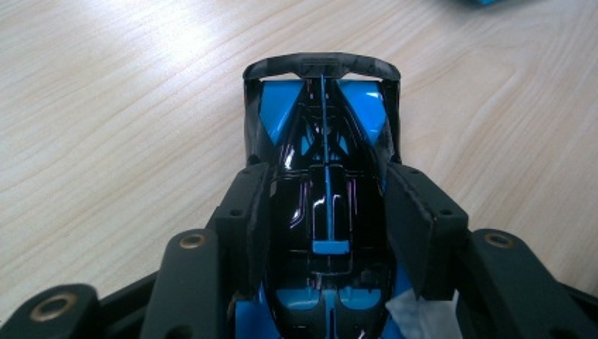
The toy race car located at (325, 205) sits 92 mm from the camera.
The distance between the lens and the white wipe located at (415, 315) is 85 mm.
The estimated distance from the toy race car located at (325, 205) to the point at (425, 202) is 30 mm.
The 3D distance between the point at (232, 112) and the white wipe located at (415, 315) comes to 129 mm.
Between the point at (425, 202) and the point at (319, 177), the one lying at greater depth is the point at (319, 177).
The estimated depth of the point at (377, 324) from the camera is 83 mm.
